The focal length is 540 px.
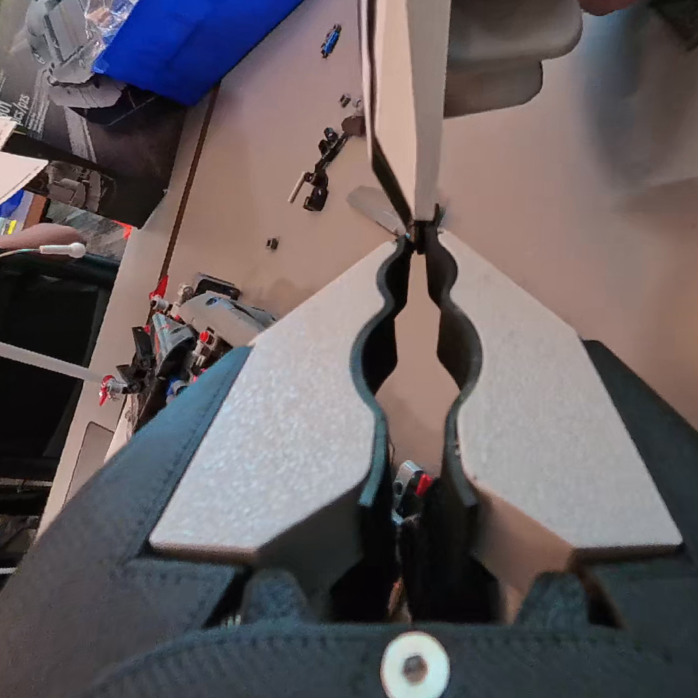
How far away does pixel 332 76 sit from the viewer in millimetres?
385

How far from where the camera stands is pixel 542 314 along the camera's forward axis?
98mm

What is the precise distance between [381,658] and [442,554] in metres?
0.17

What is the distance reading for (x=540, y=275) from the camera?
20.6 centimetres

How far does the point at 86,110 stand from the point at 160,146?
0.08 meters

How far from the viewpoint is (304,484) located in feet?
0.24

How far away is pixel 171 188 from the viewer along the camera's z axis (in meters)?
0.62

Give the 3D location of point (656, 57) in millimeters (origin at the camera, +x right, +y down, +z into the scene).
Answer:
(117, -111, 181)

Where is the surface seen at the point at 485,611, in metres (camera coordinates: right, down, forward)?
(0.050, 0.091, 0.197)

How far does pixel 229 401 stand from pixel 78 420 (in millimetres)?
647

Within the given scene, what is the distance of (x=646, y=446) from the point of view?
7.2 cm

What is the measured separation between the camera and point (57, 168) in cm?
58.5

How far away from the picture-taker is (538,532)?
0.213 ft

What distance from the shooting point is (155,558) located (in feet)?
0.23

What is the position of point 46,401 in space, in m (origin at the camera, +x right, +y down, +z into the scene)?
(-0.654, 0.104, 1.316)
